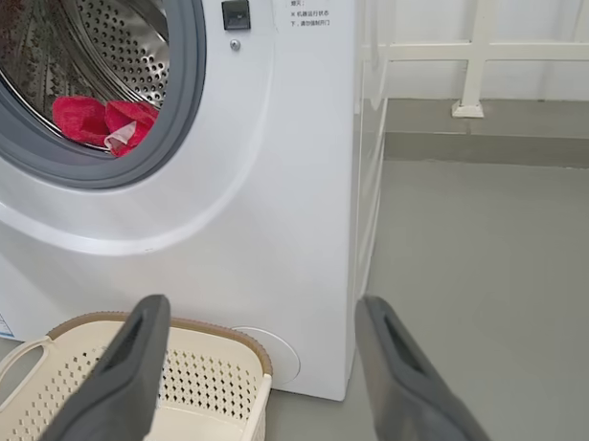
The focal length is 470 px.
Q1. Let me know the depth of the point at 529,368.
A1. Approximately 66.8 centimeters

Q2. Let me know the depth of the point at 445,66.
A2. Approximately 127.4 centimeters

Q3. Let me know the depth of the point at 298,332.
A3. Approximately 55.0 centimeters

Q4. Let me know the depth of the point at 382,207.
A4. Approximately 105.1 centimeters

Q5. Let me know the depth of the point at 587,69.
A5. Approximately 127.6 centimeters

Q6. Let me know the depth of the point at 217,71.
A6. Approximately 41.7 centimeters

